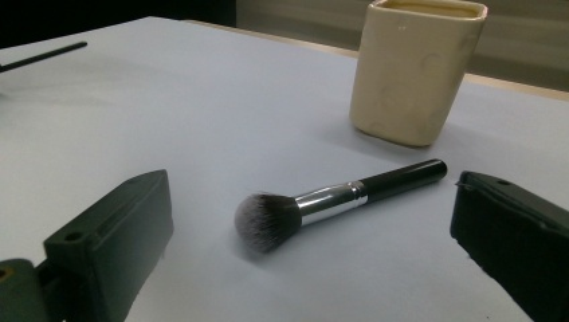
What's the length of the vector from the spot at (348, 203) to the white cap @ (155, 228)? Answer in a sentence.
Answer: I don't see a white cap.
The cream cup — depth? Tell me briefly.
Answer: Close to 8.6 inches.
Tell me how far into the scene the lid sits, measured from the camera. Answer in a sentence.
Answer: I don't see the lid anywhere in the frame.
Looking at this photo, what's the depth of the spot at (34, 145)? Answer in a sentence.
Answer: The spot at (34, 145) sits about 10.1 inches away.
